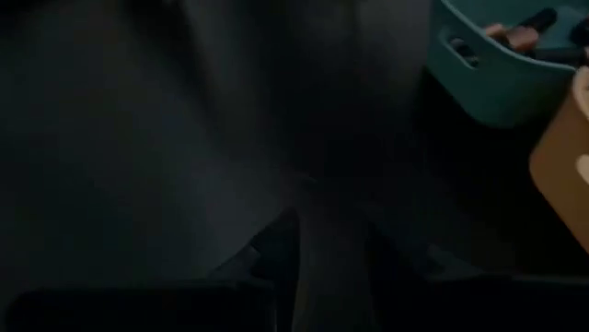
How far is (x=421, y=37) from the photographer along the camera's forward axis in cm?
24.1

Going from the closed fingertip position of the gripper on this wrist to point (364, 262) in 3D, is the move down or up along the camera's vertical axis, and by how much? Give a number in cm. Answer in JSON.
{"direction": "down", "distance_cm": 3.1}

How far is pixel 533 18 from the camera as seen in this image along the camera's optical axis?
22.3cm

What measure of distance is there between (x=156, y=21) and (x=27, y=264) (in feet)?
0.773

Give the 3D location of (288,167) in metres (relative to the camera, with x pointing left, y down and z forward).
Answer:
(0.005, 0.000, 0.190)

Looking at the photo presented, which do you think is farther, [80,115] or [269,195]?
[80,115]

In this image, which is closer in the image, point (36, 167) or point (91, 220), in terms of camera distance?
point (91, 220)

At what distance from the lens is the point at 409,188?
173mm

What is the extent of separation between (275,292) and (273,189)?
0.123 meters

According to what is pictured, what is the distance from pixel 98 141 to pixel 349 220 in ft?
0.616

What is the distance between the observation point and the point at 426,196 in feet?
0.556

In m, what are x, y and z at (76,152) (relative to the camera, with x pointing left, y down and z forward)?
(0.159, -0.010, 0.214)

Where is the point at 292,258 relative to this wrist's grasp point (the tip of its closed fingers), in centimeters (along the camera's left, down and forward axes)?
(1.2, 0.6, -2.8)

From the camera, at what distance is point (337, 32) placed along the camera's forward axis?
0.256 meters

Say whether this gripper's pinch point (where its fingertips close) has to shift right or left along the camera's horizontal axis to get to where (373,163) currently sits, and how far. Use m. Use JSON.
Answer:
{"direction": "right", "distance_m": 0.036}

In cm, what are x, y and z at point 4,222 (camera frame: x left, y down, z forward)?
(18.7, 3.6, 18.9)

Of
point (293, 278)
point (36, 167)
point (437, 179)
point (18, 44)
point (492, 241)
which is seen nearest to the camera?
point (293, 278)

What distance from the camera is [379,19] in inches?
10.18

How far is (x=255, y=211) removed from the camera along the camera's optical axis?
0.176 m

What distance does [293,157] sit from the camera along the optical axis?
7.61 inches

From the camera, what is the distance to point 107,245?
174 mm

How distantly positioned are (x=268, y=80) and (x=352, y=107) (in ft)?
0.231

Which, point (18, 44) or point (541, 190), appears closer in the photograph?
point (541, 190)

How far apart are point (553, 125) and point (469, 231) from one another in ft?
0.206

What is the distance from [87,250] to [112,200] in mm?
32

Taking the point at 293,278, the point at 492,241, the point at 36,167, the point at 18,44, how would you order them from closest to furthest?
1. the point at 293,278
2. the point at 492,241
3. the point at 36,167
4. the point at 18,44

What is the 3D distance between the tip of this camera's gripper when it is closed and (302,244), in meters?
0.059
